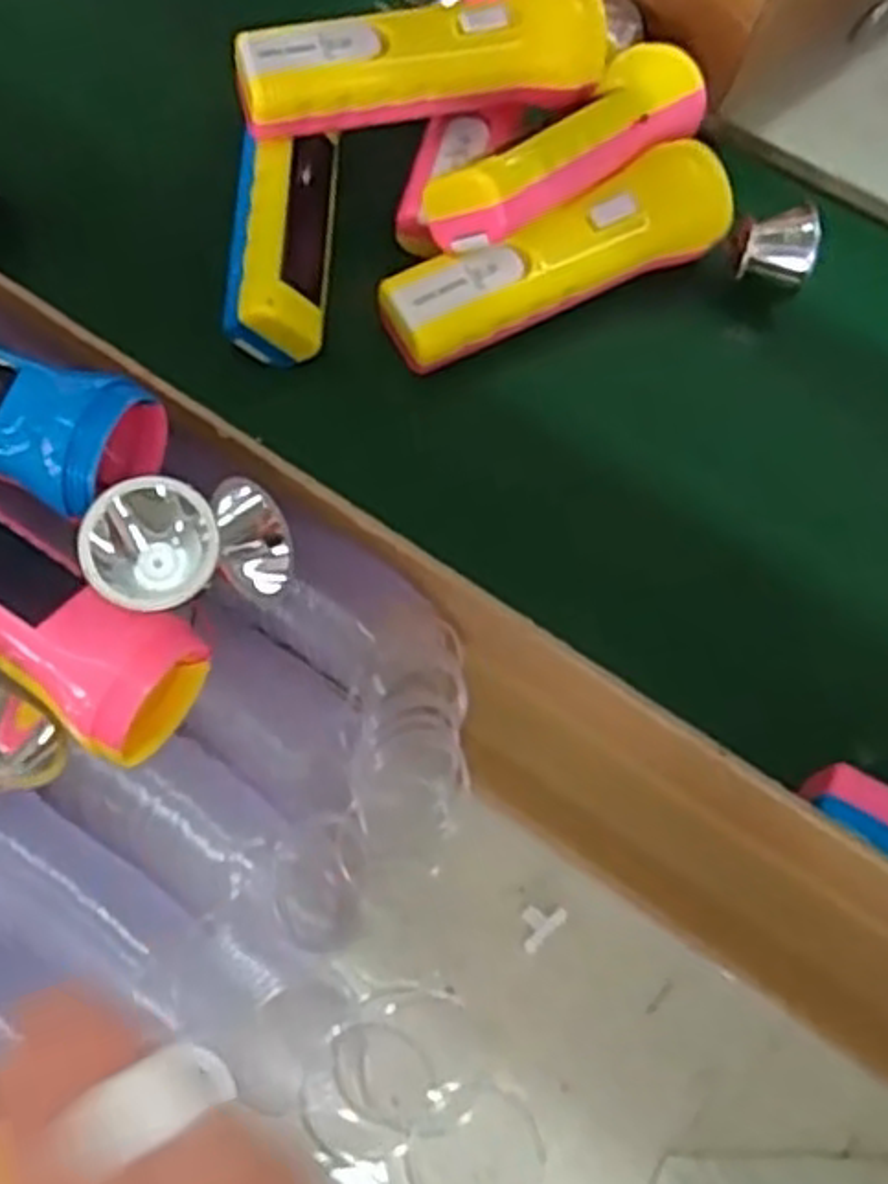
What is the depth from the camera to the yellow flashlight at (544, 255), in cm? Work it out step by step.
Edge pixels: (392, 342), (729, 177)
Physical size across the view ≈ 16.6 cm
Size in the image = √((729 − 392)² + (342 − 177)²) = 375 px
Focal length ≈ 1100 px
Depth = focal length × physical size ÷ size in the image = 1100 × 16.6 ÷ 375 = 48.7 cm
